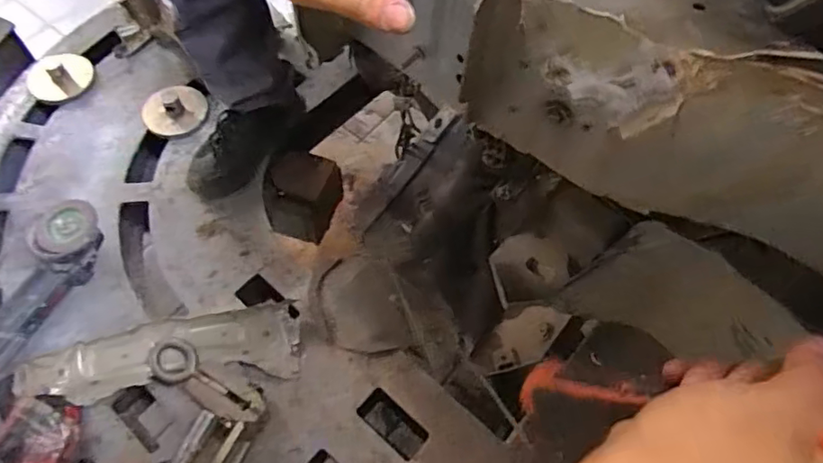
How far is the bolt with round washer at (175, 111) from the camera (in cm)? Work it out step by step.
Edges: (140, 111), (208, 111)
Actual span ≈ 13.3 cm
Apparent span = 208 − 140 = 68 px
Focal length ≈ 570 px
Distance = focal length × actual span / apparent span = 570 × 13.3 / 68 = 111.5 cm
